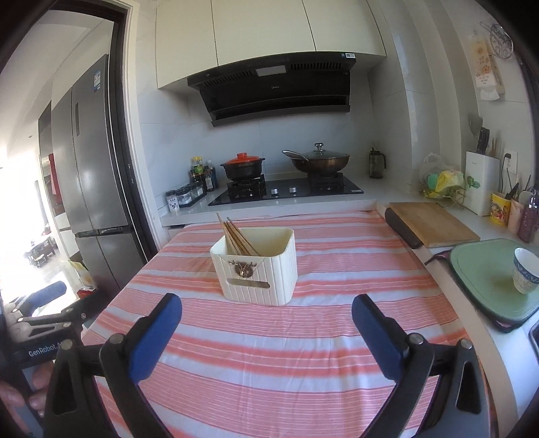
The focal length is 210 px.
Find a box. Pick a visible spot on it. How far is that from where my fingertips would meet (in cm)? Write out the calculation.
Where the fingertips would meet: pixel (267, 290), depth: about 12.9 cm
Box: pixel (266, 280), depth: about 39.4 cm
Ahead = object depth - fingertip depth = 39.4 - 12.9 = 26.5 cm
Right of the fingertips: about 0.0 cm
Down from the fingertips: about 5.5 cm
Total distance = sqrt(ahead^2 + right^2 + down^2) = sqrt(26.5^2 + 0.0^2 + 5.5^2) = 27.1 cm
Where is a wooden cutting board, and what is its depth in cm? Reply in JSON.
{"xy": [435, 227], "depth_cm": 45.0}
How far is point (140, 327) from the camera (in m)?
0.079
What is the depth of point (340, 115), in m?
1.131
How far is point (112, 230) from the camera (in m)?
1.000
